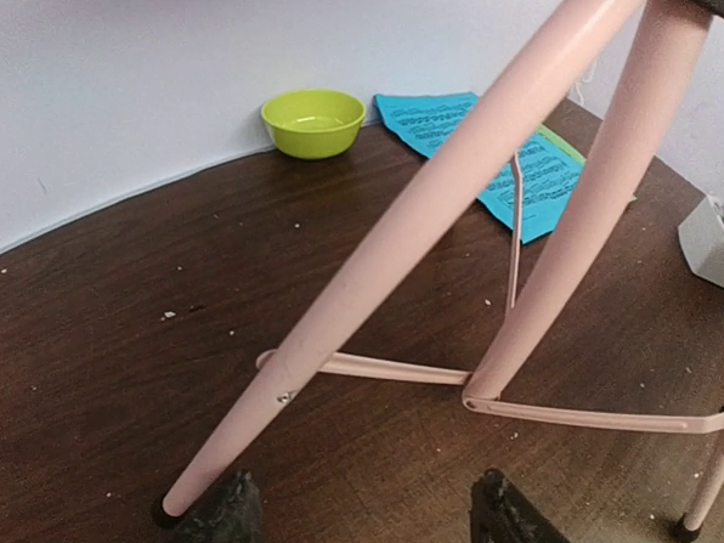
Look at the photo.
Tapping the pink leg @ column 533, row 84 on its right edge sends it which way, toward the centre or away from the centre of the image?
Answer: Toward the centre.
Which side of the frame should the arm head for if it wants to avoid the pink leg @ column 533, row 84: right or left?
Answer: Left.
